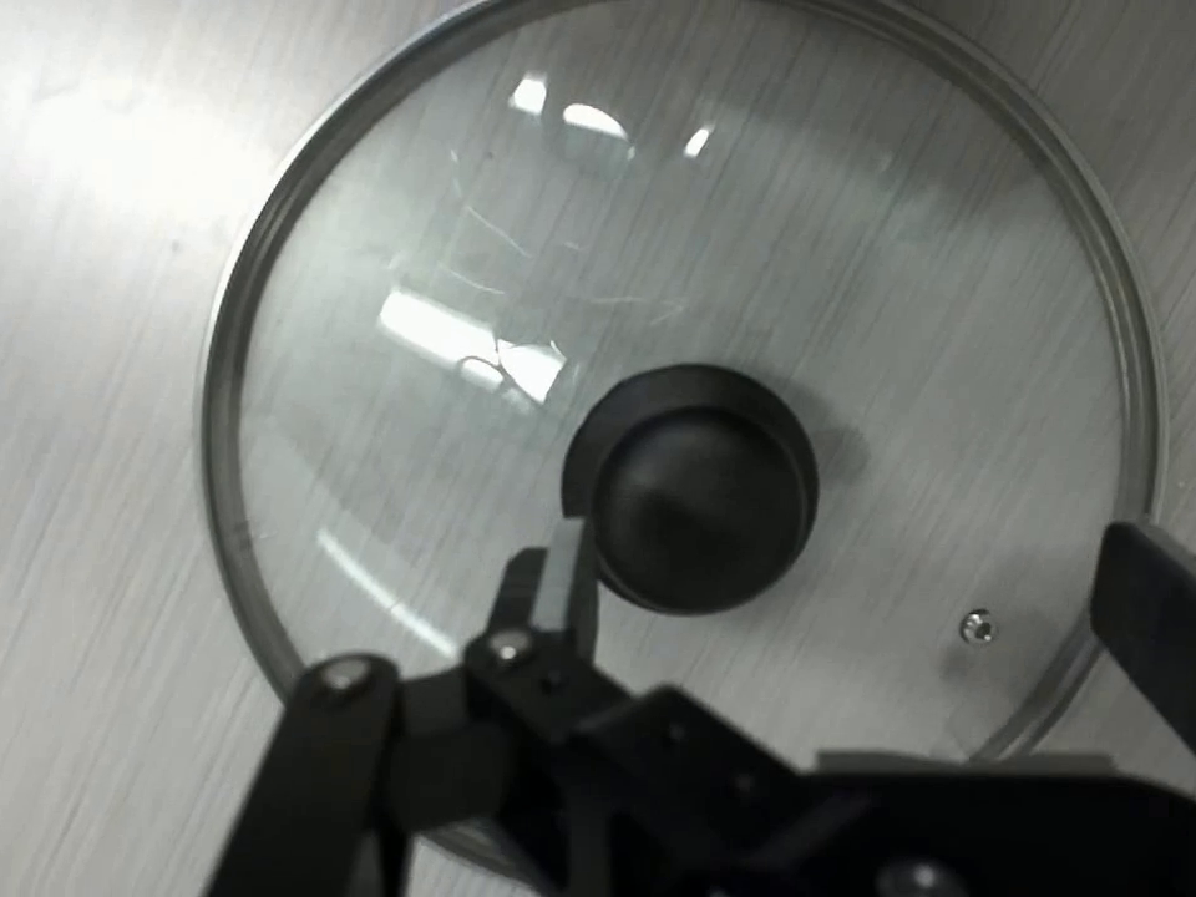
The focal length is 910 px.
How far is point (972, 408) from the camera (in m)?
0.242
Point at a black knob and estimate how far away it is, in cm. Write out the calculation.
Pixel: (689, 459)
Endpoints: (631, 378), (755, 596)
Size in pixels = √((755 - 631)² + (596 - 378)²) = 251 px
Actual size ≈ 6.1 cm
Depth = focal length · actual size / size in pixels = 910 · 6.1 / 251 = 22.1 cm
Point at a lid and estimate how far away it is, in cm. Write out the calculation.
Pixel: (745, 191)
Endpoints: (207, 381), (1158, 381)
Size in pixels = 1158 - 207 = 951 px
Actual size ≈ 25.0 cm
Depth = focal length · actual size / size in pixels = 910 · 25.0 / 951 = 23.9 cm
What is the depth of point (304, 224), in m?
0.233
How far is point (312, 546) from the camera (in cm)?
24.8
